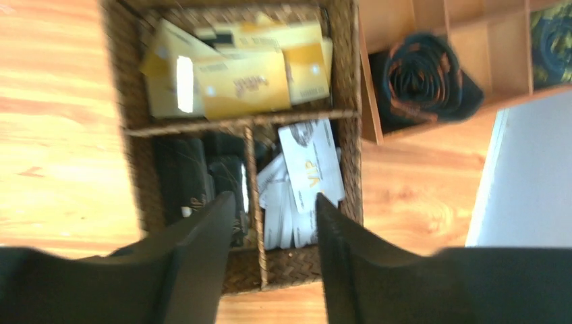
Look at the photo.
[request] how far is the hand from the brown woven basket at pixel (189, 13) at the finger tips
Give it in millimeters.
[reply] Roughly 224 millimetres.
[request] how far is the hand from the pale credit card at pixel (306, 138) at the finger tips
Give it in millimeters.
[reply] Roughly 147 millimetres.
